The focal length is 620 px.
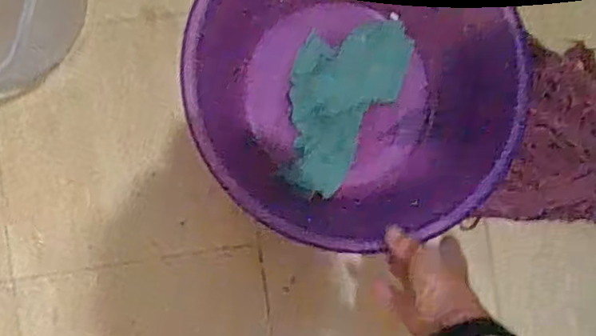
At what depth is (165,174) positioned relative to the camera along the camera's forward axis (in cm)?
77.0

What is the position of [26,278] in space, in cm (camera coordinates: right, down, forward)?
(-33.0, 13.4, 75.6)

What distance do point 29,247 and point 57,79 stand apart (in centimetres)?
20.7

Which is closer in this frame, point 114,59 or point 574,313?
point 114,59

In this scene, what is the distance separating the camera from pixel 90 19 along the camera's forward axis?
0.755 meters

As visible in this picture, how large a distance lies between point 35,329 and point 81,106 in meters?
0.275

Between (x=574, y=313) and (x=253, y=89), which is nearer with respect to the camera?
(x=253, y=89)

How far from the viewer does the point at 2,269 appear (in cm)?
75.8

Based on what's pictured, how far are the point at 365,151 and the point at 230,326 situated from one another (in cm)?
28.0

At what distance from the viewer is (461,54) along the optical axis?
2.624 feet

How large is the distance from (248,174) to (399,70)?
23.4 centimetres

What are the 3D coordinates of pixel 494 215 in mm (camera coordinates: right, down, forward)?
(259, 63, 820)

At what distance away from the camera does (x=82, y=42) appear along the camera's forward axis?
2.483 ft

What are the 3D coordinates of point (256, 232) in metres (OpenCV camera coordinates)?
(-0.052, 0.081, 0.783)

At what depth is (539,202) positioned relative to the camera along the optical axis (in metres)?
0.810

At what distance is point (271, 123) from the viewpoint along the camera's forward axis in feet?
2.557

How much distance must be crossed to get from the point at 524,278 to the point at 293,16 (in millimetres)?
472

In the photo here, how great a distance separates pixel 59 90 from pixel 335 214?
0.372 m

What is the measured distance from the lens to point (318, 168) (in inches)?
30.88

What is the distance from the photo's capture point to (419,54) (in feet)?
2.640
